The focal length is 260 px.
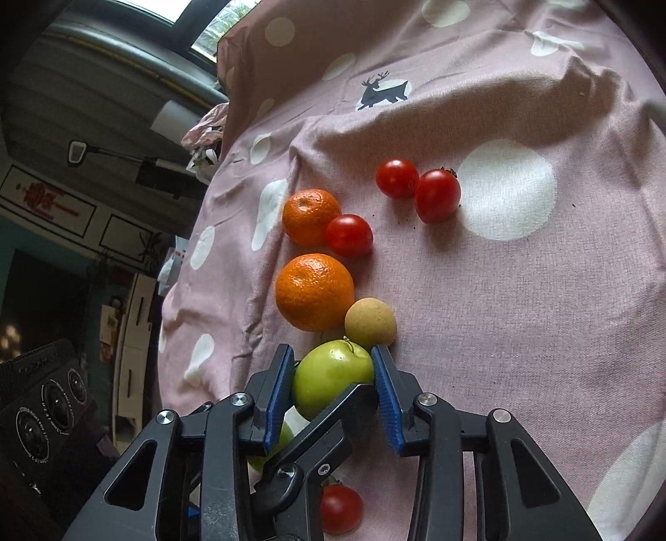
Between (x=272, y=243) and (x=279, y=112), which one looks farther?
(x=279, y=112)

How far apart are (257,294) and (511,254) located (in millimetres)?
159

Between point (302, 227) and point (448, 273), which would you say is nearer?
point (448, 273)

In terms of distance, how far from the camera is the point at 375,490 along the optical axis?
10.3cm

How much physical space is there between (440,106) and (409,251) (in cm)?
10.1

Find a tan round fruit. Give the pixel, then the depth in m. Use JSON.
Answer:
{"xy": [369, 323], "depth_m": 0.123}

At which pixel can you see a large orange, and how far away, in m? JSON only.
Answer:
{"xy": [314, 291], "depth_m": 0.131}

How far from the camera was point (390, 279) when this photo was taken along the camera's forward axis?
0.146 metres

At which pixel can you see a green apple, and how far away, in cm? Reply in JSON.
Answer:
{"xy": [333, 375], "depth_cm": 10.1}

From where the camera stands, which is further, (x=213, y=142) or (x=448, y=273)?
(x=213, y=142)

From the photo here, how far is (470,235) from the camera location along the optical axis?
0.397ft

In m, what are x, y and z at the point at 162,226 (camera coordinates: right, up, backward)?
(-1.498, 0.519, -1.869)

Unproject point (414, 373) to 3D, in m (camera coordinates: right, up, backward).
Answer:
(0.041, -0.044, -0.118)

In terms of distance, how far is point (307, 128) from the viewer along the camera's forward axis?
0.219 meters

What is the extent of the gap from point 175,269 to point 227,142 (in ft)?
1.850

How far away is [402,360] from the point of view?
12.5cm

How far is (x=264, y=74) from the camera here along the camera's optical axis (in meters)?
0.380

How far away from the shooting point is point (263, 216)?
22.1cm

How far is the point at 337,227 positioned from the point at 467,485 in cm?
15.7

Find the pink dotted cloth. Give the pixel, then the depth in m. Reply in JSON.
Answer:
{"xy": [520, 312], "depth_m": 0.093}

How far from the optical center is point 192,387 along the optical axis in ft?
0.814
